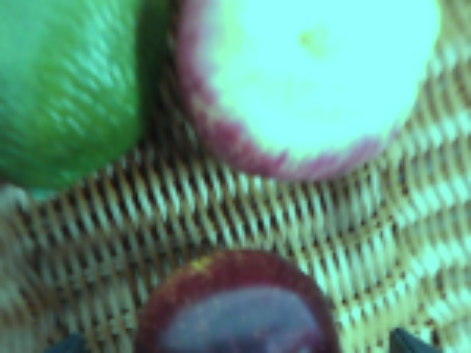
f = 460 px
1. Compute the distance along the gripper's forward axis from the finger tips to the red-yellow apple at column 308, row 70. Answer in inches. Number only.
0.5
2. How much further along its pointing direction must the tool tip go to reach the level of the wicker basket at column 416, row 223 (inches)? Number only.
2.3
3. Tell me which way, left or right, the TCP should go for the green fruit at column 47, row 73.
left
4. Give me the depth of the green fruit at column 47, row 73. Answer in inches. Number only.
4.6
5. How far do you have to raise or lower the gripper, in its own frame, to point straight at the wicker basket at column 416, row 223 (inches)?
up 0.5
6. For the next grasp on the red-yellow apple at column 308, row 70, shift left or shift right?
right
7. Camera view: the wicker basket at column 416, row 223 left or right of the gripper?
right
